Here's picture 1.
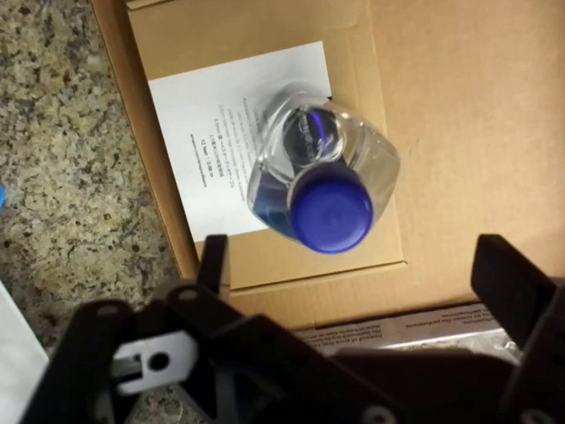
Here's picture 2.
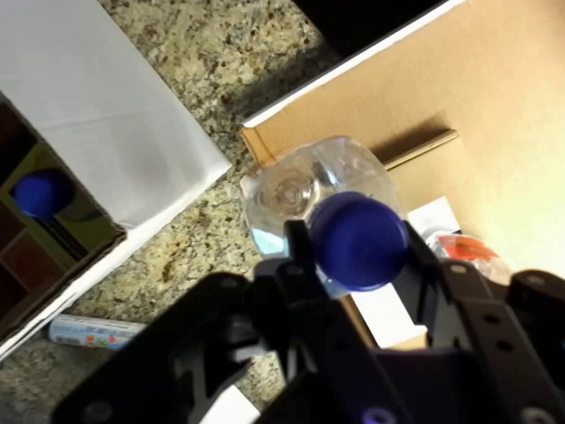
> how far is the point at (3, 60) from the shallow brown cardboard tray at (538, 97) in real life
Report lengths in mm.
437 mm.
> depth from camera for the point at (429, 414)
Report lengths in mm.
82 mm.
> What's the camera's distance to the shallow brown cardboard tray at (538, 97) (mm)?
432 mm.
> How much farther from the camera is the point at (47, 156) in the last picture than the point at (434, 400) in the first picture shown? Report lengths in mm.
387 mm.
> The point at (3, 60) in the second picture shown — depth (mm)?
249 mm.
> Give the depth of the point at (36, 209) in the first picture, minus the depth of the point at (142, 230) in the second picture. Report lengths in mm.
105 mm.
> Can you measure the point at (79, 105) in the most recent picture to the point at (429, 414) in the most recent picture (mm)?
282 mm.
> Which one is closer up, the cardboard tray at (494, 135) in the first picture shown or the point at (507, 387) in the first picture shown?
The point at (507, 387) in the first picture shown.
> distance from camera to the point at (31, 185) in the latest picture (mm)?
277 mm.
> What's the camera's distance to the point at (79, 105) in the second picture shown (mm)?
290 mm.
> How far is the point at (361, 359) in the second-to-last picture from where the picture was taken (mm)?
95 mm.
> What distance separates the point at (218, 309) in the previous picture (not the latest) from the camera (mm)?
110 mm.
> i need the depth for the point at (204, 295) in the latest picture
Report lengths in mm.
114 mm.
